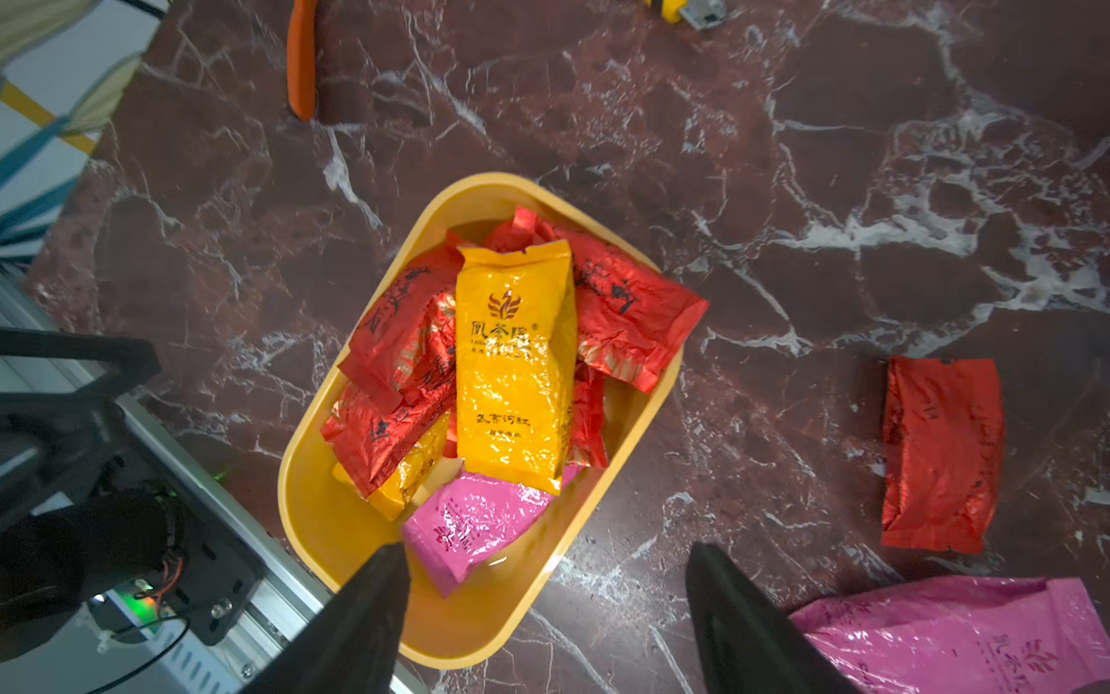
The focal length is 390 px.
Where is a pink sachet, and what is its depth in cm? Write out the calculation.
Location: (480, 512)
Edges: (447, 484), (501, 549)
Apparent size = sqrt((501 - 447)^2 + (549 - 484)^2) = 85 px
Physical size ≈ 5.0 cm
Depth = focal length * physical size / apparent size = 390 * 5.0 / 85 = 22.9 cm
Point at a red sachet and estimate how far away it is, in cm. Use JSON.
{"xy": [942, 427], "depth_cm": 21.2}
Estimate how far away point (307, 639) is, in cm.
6.5
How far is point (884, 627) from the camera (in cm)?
21.1
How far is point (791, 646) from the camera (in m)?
0.064
